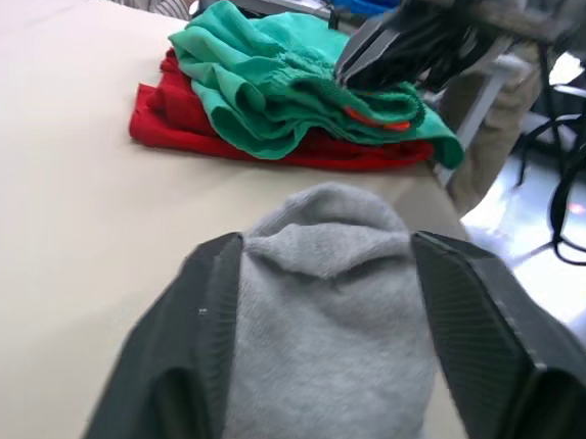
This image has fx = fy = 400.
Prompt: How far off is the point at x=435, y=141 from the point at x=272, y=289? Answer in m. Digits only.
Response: 0.265

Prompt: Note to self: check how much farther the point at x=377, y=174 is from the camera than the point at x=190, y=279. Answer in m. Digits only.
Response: 0.239

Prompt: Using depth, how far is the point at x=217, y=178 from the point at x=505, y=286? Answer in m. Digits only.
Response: 0.209

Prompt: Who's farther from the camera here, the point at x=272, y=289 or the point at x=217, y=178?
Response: point at x=217, y=178

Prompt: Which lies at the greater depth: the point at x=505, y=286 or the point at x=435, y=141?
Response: point at x=435, y=141

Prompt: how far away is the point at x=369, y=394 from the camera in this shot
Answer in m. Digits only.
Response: 0.109

